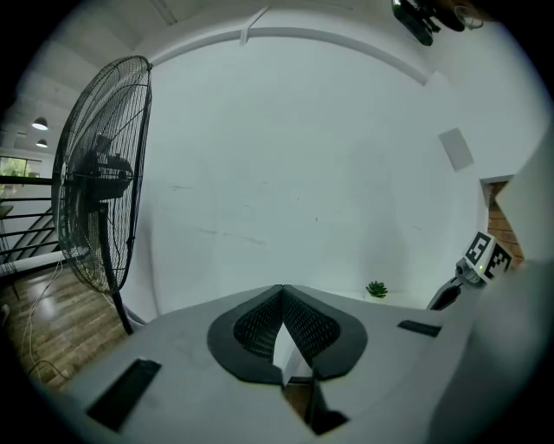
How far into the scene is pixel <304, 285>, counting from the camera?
Around 0.439 metres.

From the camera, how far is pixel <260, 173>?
Around 0.428 metres.

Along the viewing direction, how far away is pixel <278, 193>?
Around 0.430 metres.

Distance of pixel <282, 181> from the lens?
Around 0.427 metres.

